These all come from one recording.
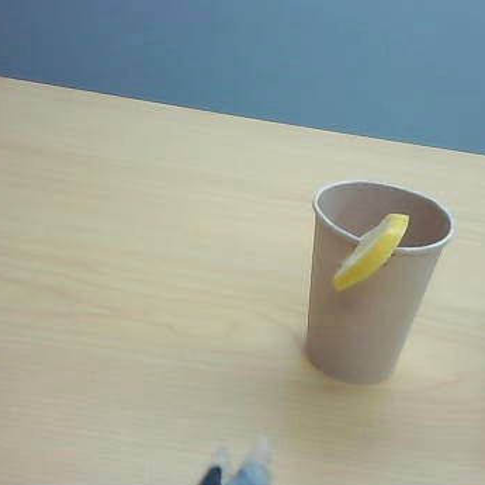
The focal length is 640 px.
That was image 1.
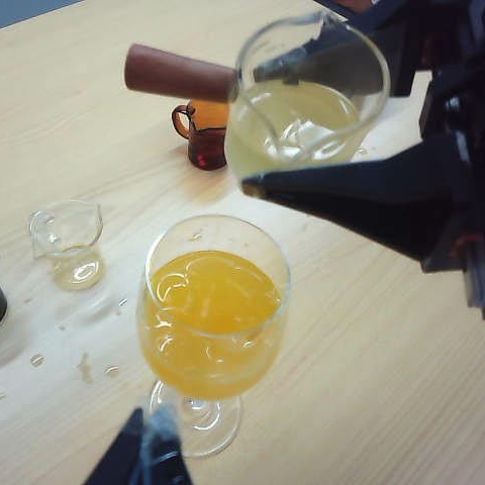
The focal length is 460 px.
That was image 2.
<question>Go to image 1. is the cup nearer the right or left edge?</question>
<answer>Right</answer>
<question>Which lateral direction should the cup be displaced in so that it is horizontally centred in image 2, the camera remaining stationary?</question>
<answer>Right</answer>
